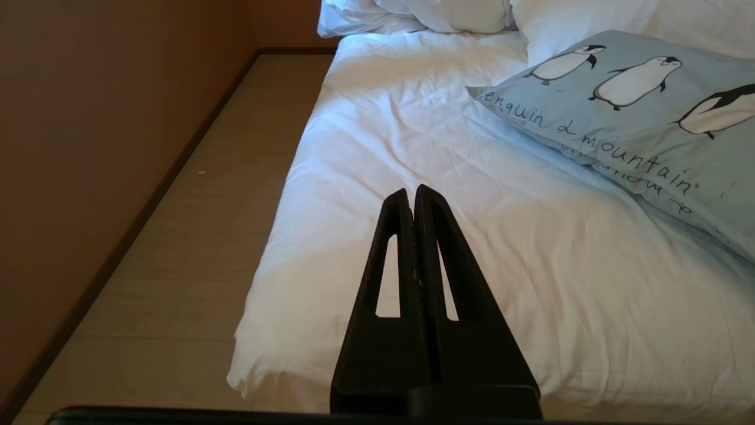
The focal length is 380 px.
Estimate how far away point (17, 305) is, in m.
0.951
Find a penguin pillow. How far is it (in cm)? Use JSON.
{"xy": [638, 102], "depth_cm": 52.5}
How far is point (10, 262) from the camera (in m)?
0.931
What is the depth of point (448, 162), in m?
0.639
